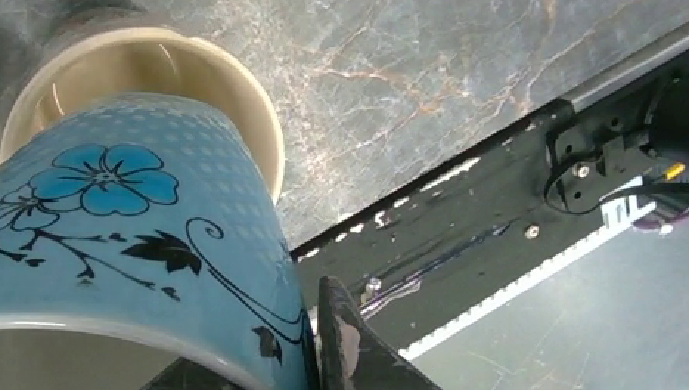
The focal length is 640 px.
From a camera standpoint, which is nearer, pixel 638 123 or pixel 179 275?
pixel 179 275

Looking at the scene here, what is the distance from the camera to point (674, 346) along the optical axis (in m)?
0.605

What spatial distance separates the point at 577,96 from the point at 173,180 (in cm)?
39.0

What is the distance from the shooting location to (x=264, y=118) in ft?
0.711

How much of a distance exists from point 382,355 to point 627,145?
1.388ft

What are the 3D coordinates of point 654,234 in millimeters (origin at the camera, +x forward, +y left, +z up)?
(534, -250, -32)

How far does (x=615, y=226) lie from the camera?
1.680ft

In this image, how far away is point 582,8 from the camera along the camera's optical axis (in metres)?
0.423

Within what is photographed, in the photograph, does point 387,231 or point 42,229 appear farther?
point 387,231

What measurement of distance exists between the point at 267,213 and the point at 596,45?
0.370m

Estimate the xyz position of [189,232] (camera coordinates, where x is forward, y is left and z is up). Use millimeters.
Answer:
(107, 26, -6)

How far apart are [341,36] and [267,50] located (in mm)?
44

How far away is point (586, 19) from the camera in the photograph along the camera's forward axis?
428 mm

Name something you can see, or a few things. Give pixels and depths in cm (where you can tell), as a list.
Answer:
- light blue flowered mug (109, 243): 9.6 cm
- cream mug (152, 73)

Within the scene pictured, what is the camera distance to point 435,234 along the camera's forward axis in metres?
0.443

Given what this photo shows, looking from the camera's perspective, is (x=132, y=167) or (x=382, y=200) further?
(x=382, y=200)

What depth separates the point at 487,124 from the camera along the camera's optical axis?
0.428 meters

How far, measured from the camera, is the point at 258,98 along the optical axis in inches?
8.34
